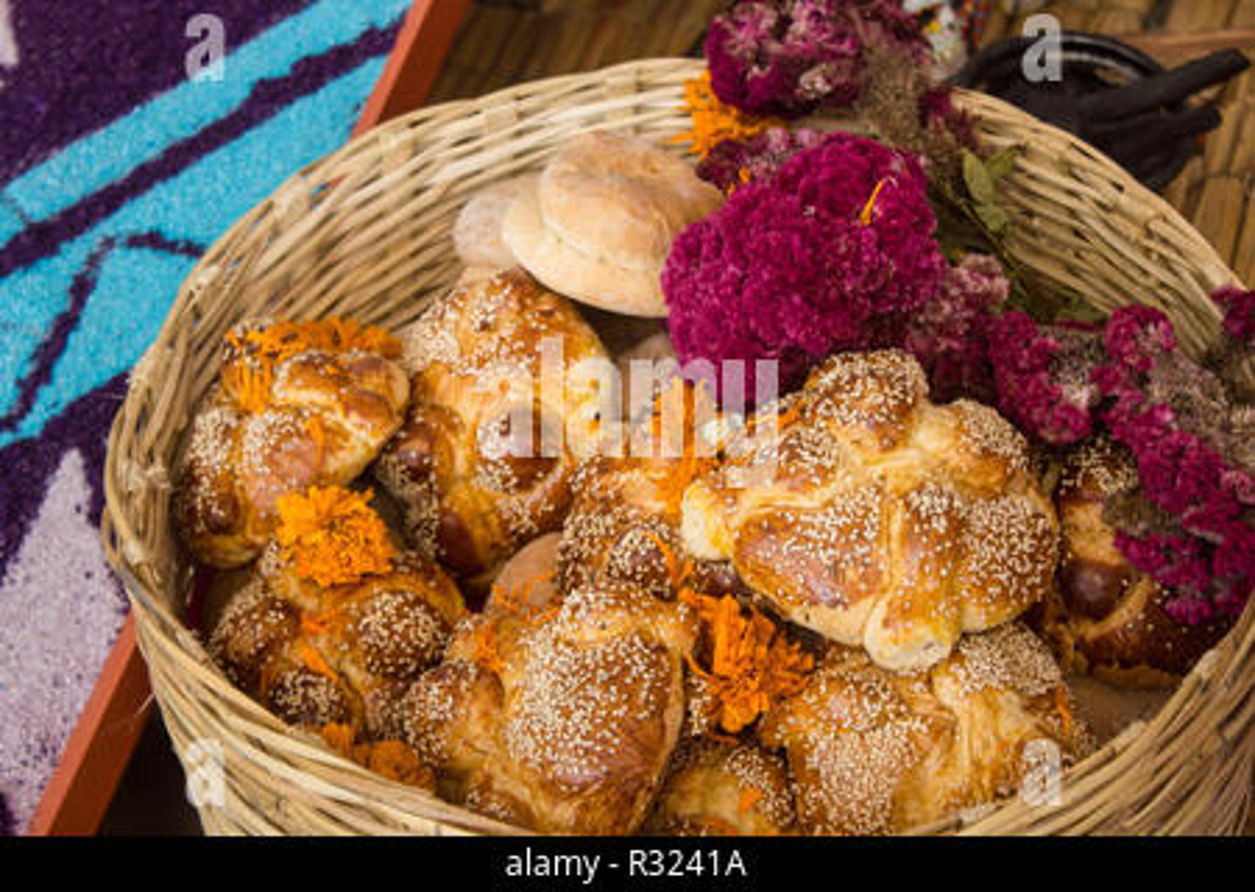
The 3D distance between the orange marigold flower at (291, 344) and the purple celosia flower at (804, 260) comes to 22.1 cm.
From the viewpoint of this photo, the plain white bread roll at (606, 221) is 71.0 cm away.
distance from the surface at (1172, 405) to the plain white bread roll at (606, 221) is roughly 22.6 cm
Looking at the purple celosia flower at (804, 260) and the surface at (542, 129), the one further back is the surface at (542, 129).
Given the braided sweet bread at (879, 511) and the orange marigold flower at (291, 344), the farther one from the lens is the orange marigold flower.
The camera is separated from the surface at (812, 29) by 73.0 cm.
